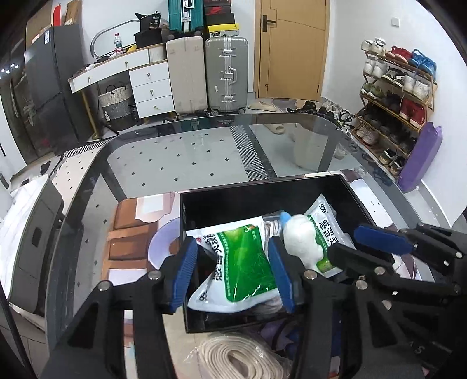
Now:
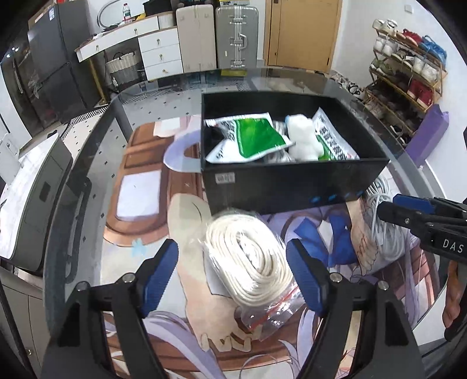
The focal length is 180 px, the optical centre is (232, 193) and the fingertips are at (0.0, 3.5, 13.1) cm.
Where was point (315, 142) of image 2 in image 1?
[315, 248]
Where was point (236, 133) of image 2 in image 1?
[222, 261]
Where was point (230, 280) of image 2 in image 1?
out of view
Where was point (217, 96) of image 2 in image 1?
[199, 195]
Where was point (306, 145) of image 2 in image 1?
[304, 257]
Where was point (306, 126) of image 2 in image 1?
[305, 233]
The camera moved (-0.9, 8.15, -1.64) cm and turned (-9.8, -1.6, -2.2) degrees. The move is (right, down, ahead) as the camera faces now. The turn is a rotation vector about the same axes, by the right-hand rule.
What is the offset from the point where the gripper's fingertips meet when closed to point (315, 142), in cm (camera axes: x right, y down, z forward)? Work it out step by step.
Match in image 1: (315, 248)
Lens distortion: too large to triangulate
Depth by eye ≈ 16.2 cm
Right of the camera ≈ 8.4 cm
Down from the camera ≈ -5.2 cm
From the fingertips = (right, down, depth) − fingertips = (8.4, -5.2, 16.2) − (0.0, 3.5, 13.1) = (8.4, -8.7, 3.1) cm
Between the fingers? no
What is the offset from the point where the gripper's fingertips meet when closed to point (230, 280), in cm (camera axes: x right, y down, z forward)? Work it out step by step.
Match in image 1: out of view, so can't triangulate
Depth by eye ≈ 12.4 cm
Right of the camera ≈ -0.1 cm
Down from the camera ≈ 6.5 cm
From the fingertips = (right, down, depth) − fingertips = (-0.1, 6.5, 12.4) − (0.0, 3.5, 13.1) = (-0.1, 3.0, -0.7) cm
Between the fingers? no
